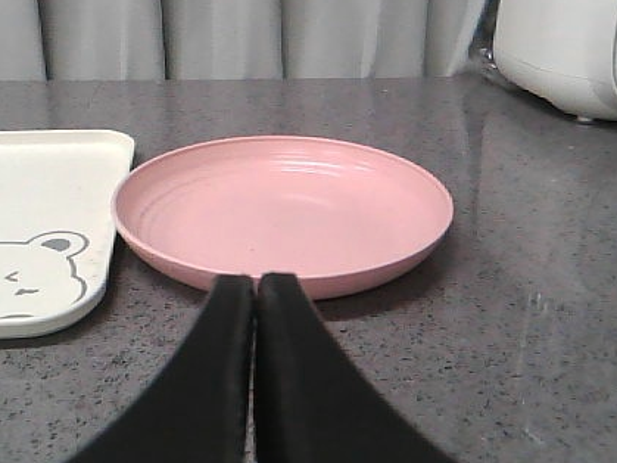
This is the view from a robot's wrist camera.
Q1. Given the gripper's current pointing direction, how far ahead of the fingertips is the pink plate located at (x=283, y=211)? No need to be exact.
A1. 31 centimetres.

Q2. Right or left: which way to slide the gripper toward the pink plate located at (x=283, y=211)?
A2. Right.

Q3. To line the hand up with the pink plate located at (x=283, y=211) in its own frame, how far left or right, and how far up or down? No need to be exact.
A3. Right by 2 centimetres and down by 13 centimetres.

